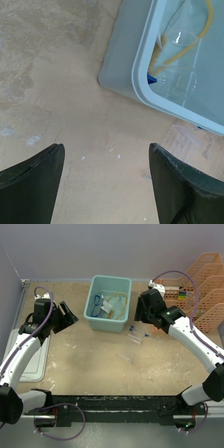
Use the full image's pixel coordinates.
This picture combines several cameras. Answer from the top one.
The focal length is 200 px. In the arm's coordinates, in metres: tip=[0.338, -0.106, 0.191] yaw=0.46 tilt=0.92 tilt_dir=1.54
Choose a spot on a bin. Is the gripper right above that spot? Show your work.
Bin: at (140, 89)
Where the gripper would land: (47, 124)
Offset right in the picture ≈ 0.059 m
Offset up in the picture ≈ 0.047 m
Picture right, in the arm's axes = (cos(yaw), sin(yaw)) = (cos(0.46), sin(0.46)) = (0.896, 0.444)
Picture up, in the arm's axes = (-sin(yaw), cos(yaw)) = (-0.444, 0.896)
Move = offset right × picture right + offset up × picture up = 0.059 × (0.896, 0.444) + 0.047 × (-0.444, 0.896) = (0.032, 0.068) m
Goal = tip + move = (0.338, -0.106) + (0.032, 0.068) = (0.370, -0.038) m
Length of the move = √(0.032² + 0.068²) = 0.075 m
Lined up (within 0.02 m)? 0.075 ≥ 0.02, so no
